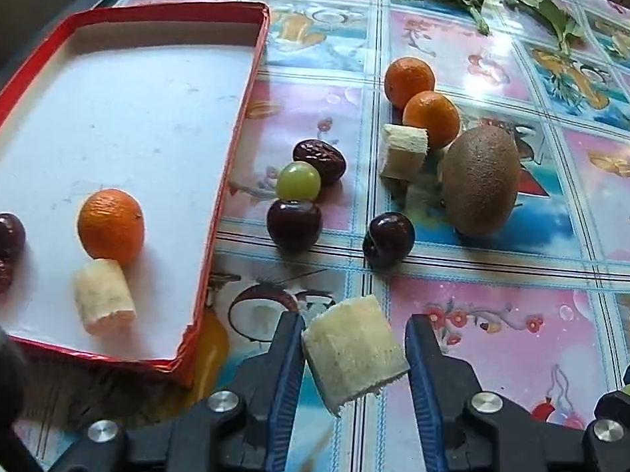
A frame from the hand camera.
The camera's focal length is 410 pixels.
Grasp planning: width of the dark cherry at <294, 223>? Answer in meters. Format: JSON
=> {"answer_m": 0.025}
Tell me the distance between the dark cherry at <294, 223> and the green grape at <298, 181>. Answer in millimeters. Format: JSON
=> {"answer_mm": 27}
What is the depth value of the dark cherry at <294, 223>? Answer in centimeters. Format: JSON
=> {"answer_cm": 18.9}
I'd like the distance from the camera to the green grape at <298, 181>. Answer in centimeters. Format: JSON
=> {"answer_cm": 20.6}
